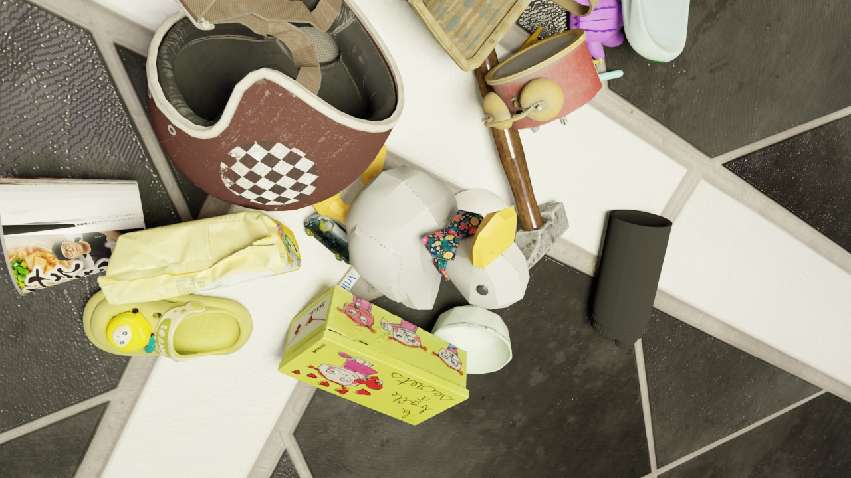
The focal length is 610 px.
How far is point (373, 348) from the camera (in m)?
0.751
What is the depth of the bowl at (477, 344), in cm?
85.0
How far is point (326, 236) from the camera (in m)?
0.754
